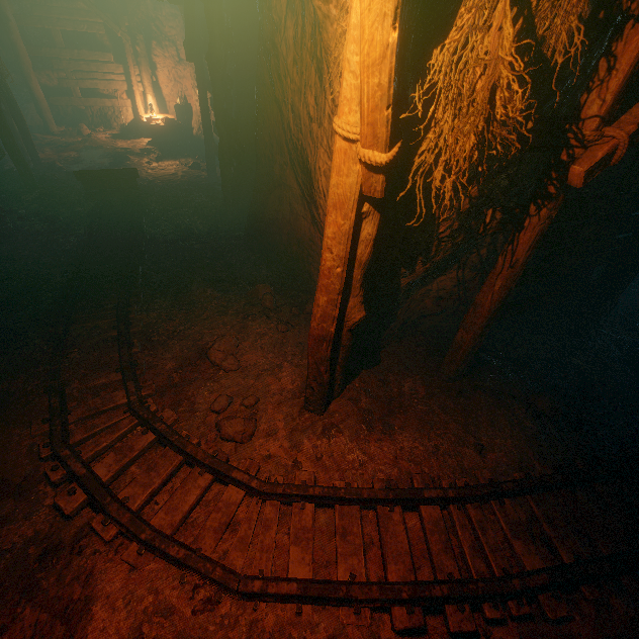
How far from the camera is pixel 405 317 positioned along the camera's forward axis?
483 cm

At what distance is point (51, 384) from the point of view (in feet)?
11.9

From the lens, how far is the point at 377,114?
167 cm

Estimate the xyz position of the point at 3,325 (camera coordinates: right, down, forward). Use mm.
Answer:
(-4340, 76, 4433)

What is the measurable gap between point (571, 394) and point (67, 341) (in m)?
6.76

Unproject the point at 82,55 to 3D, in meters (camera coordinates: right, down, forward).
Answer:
(-7.82, -8.72, 10.62)

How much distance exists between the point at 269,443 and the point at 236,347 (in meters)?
1.35

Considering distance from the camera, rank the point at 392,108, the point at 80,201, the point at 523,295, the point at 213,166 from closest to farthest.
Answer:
1. the point at 392,108
2. the point at 523,295
3. the point at 80,201
4. the point at 213,166

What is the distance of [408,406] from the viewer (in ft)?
13.4

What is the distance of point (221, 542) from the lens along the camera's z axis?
2760 mm

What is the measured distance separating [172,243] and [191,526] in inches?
208

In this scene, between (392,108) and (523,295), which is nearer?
(392,108)

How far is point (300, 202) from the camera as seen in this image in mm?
5079

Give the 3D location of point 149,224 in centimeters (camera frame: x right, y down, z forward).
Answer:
(-365, -203, 692)

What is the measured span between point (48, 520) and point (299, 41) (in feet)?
17.5

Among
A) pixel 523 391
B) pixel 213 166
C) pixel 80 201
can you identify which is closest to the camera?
pixel 523 391

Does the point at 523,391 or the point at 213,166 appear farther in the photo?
the point at 213,166

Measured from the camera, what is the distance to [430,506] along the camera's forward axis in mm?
3113

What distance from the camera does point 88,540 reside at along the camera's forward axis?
274cm

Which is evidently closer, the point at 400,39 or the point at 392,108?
the point at 400,39

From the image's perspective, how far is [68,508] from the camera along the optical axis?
282cm

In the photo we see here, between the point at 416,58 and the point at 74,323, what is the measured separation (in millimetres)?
4982

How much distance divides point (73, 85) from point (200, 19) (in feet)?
23.6
